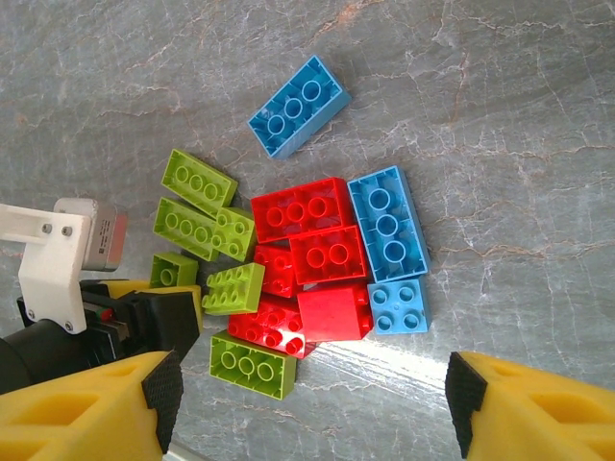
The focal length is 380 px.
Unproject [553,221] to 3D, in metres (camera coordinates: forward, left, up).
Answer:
(0.205, -0.133, 0.003)

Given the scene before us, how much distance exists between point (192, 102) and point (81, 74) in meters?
0.147

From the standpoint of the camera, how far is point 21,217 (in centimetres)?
20.7

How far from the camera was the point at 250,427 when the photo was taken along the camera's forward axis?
0.979 ft

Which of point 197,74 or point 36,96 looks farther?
point 36,96

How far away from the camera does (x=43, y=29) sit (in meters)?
0.383

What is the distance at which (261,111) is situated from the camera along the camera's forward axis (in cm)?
25.2

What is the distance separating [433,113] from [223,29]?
0.581 feet

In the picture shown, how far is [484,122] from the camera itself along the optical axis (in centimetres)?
21.6

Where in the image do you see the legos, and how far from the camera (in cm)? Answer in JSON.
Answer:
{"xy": [317, 260], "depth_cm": 24.5}

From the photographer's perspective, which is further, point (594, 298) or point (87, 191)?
point (87, 191)

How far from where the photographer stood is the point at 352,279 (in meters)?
0.244

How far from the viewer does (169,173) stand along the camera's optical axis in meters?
0.305

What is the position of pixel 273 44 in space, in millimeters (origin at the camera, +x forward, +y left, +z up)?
(272, 28, 133)

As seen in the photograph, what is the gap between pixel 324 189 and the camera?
0.243 m

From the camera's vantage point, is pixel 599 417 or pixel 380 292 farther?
pixel 380 292

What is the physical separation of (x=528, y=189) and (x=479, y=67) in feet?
0.248

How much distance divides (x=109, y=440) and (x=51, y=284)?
18.4 centimetres
